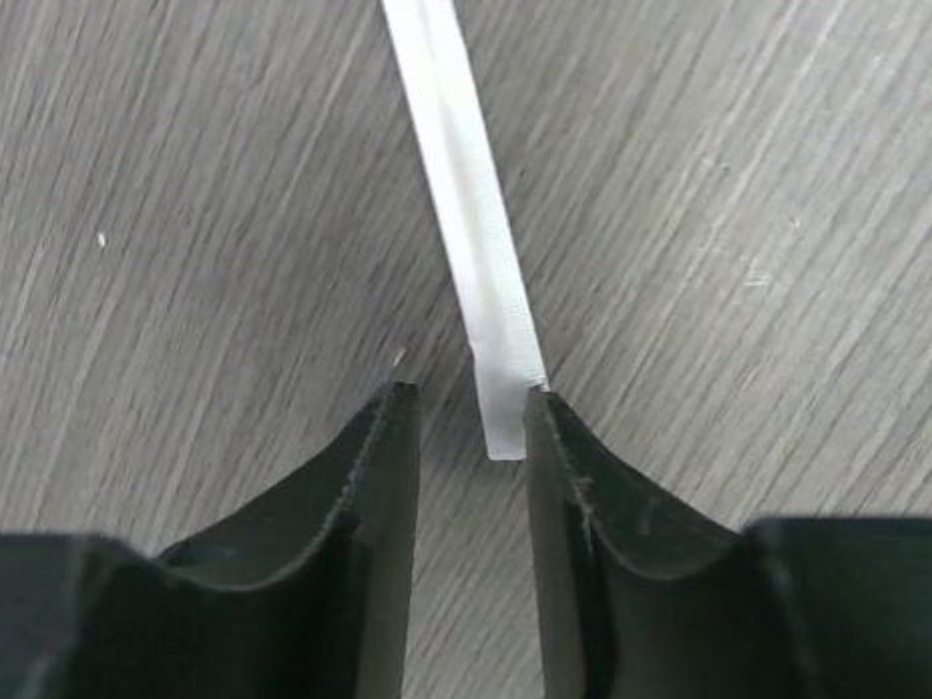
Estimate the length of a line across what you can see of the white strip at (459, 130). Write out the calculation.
True size ≈ 1.2 cm
Edges: (419, 141), (483, 125)
Size in pixels = √((483 − 419)² + (141 − 125)²) = 66 px
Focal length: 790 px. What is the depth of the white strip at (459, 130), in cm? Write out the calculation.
Distance from the camera = focal length × true size / size in pixels = 790 × 1.2 / 66 = 14.4 cm
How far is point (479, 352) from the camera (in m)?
0.151
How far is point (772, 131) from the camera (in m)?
0.135
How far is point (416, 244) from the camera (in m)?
0.148
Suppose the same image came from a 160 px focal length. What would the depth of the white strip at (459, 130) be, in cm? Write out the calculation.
Distance from the camera = focal length × true size / size in pixels = 160 × 1.2 / 66 = 2.9 cm
